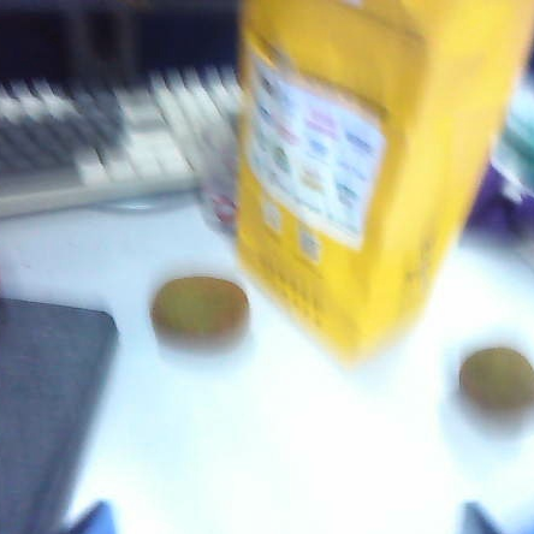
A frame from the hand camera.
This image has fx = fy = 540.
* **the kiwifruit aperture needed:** 4.9 cm
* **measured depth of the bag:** 31.9 cm
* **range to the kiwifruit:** 38.6 cm
